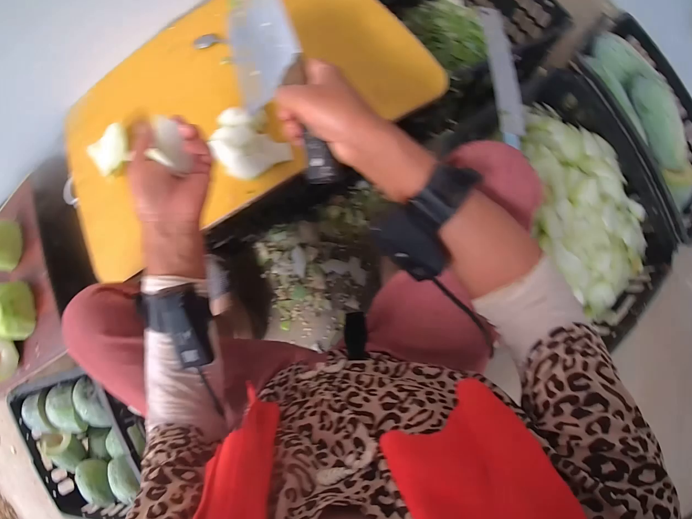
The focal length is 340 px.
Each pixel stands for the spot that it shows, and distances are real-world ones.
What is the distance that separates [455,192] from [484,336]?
189mm

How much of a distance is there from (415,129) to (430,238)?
0.414m

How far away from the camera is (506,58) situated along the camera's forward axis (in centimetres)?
45.2

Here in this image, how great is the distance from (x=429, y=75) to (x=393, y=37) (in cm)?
7.6

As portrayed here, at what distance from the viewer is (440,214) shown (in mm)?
267

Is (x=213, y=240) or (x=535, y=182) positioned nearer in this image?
(x=535, y=182)

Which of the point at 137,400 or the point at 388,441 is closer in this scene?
the point at 388,441

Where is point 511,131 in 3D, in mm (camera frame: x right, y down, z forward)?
(266, -193, 460)

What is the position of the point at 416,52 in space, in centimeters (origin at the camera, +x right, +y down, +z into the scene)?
(10.6, -27.6, 39.4)

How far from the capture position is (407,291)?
399 millimetres

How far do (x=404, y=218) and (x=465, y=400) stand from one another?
0.146 m

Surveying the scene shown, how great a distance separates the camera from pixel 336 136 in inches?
10.21

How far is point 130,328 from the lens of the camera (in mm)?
289

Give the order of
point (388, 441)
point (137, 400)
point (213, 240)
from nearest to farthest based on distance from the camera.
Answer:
point (388, 441) < point (137, 400) < point (213, 240)

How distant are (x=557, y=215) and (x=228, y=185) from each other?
0.503 metres

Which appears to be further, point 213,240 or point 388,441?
point 213,240

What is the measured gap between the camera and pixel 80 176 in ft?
1.432

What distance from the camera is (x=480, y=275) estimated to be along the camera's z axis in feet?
0.931

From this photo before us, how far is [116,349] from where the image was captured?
0.287 metres

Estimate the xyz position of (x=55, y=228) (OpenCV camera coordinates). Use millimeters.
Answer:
(-739, -71, 633)

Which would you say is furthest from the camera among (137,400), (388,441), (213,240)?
(213,240)

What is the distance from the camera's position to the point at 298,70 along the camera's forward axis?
28.8 cm

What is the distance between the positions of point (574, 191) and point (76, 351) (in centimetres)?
74.6
